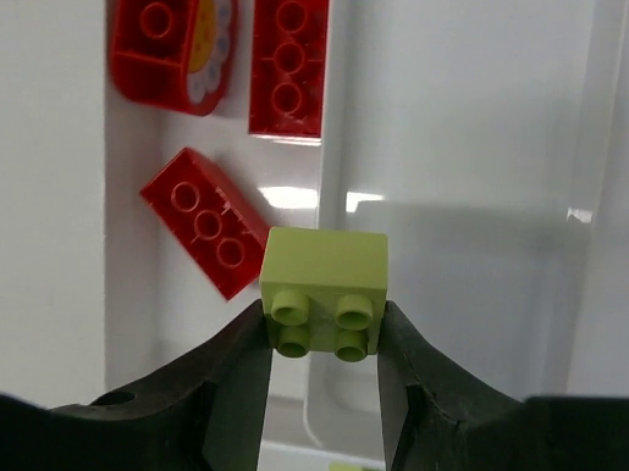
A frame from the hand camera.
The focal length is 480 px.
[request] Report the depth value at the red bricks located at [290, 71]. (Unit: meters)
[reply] 0.203 m
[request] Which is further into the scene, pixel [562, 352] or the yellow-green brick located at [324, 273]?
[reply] pixel [562, 352]
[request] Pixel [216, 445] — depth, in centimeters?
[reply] 8.2 cm
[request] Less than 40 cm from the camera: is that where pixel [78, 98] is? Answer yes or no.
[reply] yes
